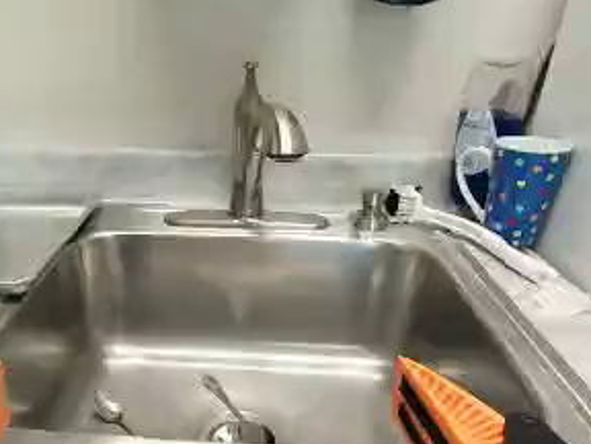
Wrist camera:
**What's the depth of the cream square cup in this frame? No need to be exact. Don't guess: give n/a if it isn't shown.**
n/a

**At which pixel can you see the blue patterned cup, and how far away, in inches? Don't guess: give n/a if it isn't shown.**
524,190, 28 inches

**Now find how far the point at 442,325 is from the point at 317,245. No need to be exact.**
Measured in 3D, the distance from the point at 317,245 to the point at 442,325 is 8 inches.

**Give the depth of the steel sink at pixel 259,336 relative to the camera. No need to be exact. Don't guess: give n/a if it isn't shown.**
The steel sink at pixel 259,336 is at a depth of 31 inches.

